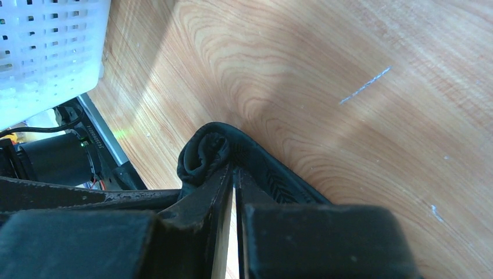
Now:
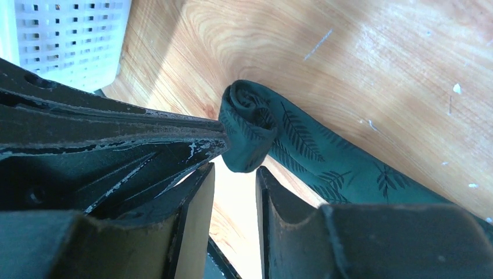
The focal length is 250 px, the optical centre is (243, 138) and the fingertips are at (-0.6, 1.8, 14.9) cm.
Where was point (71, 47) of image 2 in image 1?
[31, 53]
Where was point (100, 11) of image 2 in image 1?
[67, 6]
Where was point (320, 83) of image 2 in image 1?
[361, 140]
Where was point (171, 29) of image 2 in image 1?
[160, 33]
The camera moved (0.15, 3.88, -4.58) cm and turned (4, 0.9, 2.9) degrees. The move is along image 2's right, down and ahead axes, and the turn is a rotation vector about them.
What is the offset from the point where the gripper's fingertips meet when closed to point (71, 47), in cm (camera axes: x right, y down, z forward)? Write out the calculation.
In image 1: (31, 53)
Lens distortion: small
Corrected for the turn = (31, 53) rotated by (-4, -0.9, -2.9) degrees = (25, 82)
Parallax in x = 25 - 71 = -46 px
Pixels from centre = 25 - 243 = -218 px
Depth = (focal length * move right - pixels from centre * move ahead) / parallax = (250 * 0.15 - (-218) * (-4.58)) / (-46) = (37.5 - 998.44) / (-46) = -960.94 / (-46) = 20.9 cm
Right of the camera ~ -14.6 cm
Down from the camera ~ -7.6 cm
Offset = (right, down, depth) - fingertips = (-14.6, -7.6, 20.9) - (-0.6, 1.8, 14.9) = (-14.0, -9.4, 6.0) cm
Between the fingers? no
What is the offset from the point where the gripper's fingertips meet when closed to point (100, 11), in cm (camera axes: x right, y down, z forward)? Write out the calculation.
In image 1: (67, 6)
Lens distortion: small
Corrected for the turn = (67, 6) rotated by (-4, -0.9, -2.9) degrees = (61, 35)
Parallax in x = 61 - 100 = -39 px
Pixels from centre = 61 - 243 = -182 px
Depth = (focal length * move right - pixels from centre * move ahead) / parallax = (250 * 0.15 - (-182) * (-4.58)) / (-39) = (37.5 - 833.56) / (-39) = -796.06 / (-39) = 20.4 cm
Right of the camera ~ -11.9 cm
Down from the camera ~ -10.5 cm
Offset = (right, down, depth) - fingertips = (-11.9, -10.5, 20.4) - (-0.6, 1.8, 14.9) = (-11.3, -12.3, 5.5) cm
Between the fingers? no
